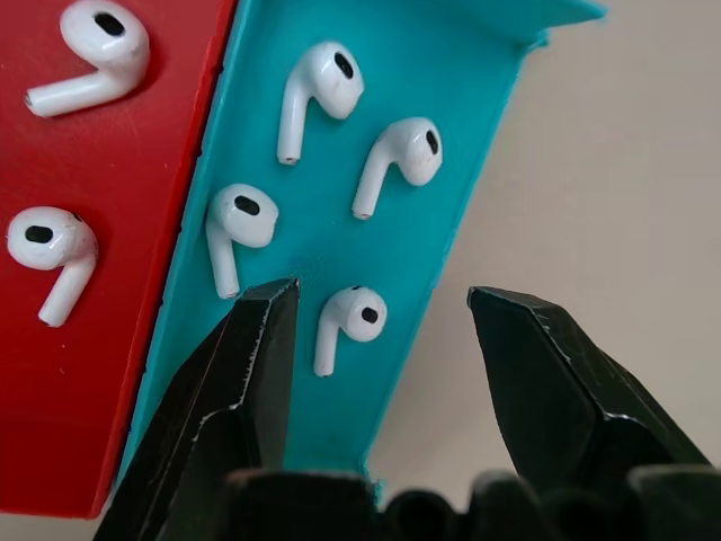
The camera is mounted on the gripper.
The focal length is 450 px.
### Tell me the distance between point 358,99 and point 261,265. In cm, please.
It's about 5.3 centimetres.

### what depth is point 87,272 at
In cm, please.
The camera is 11.3 centimetres from point 87,272.

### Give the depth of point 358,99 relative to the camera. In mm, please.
Depth: 120 millimetres.

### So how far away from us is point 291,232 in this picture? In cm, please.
Roughly 12.6 centimetres from the viewpoint.

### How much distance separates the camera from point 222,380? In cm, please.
Somewhere near 6.5 centimetres.

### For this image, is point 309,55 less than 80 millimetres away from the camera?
No.

